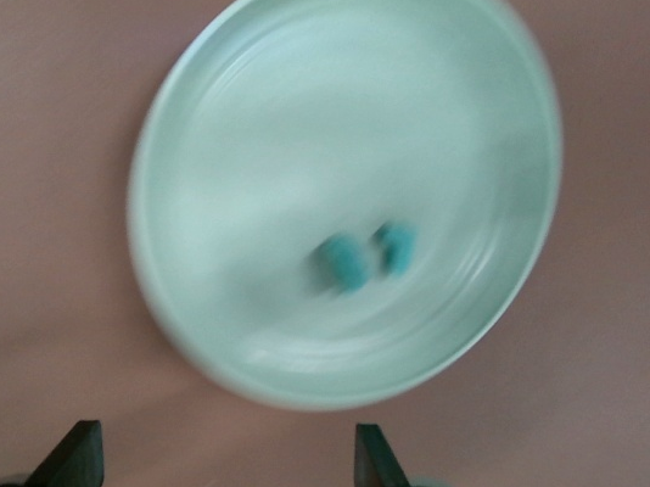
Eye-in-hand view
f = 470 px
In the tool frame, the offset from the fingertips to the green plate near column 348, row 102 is 2.0 in right, 5.0 in up and 2.4 in forward.
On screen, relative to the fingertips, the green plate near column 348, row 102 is higher.
